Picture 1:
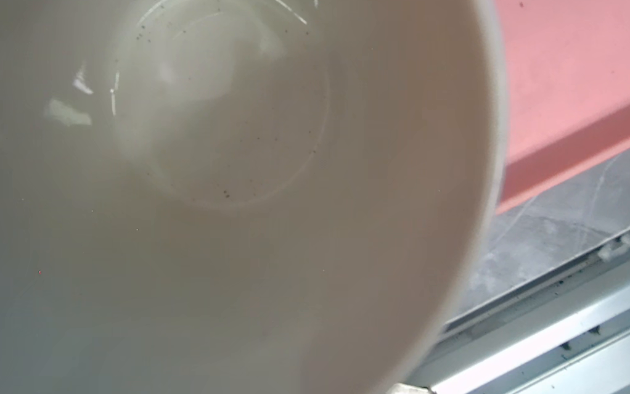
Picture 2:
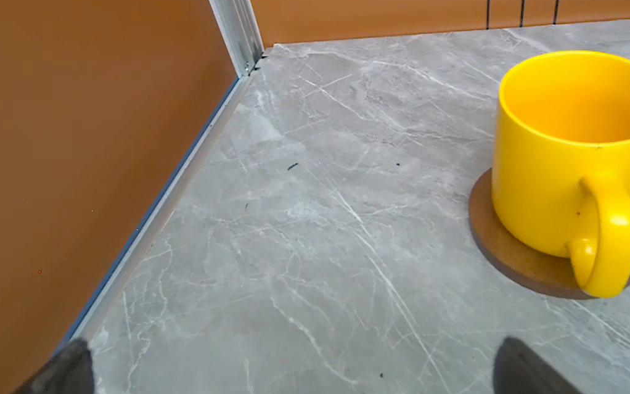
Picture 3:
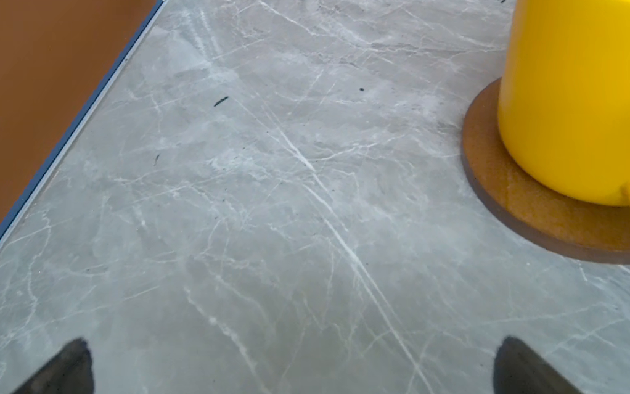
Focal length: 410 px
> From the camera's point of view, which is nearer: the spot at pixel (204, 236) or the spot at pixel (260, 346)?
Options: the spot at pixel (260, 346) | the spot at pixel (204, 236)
the spot at pixel (260, 346)
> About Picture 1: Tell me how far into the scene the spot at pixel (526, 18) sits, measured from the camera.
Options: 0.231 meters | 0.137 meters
0.137 meters
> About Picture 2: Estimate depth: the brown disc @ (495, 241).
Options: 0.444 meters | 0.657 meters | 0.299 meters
0.299 meters
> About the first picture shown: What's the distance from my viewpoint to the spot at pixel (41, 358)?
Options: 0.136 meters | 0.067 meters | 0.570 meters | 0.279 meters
0.067 meters
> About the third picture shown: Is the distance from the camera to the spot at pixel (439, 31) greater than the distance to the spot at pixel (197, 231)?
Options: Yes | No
Yes
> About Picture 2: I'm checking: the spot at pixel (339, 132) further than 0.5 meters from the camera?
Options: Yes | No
No
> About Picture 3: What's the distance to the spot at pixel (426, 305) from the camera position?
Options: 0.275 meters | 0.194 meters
0.194 meters
